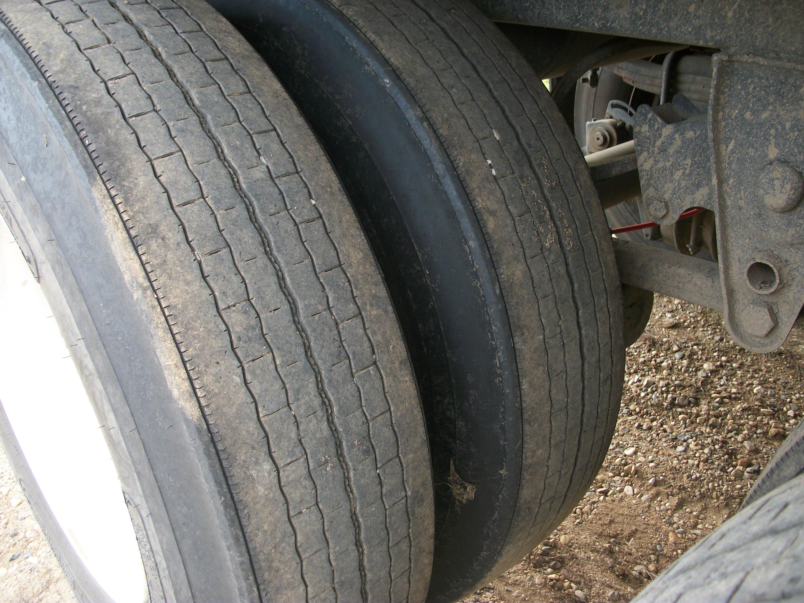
**Question:** Estimate the camera's range to the red wire at 652,223. Report lengths in m. Round it. Number only.
**Answer:** 1.4

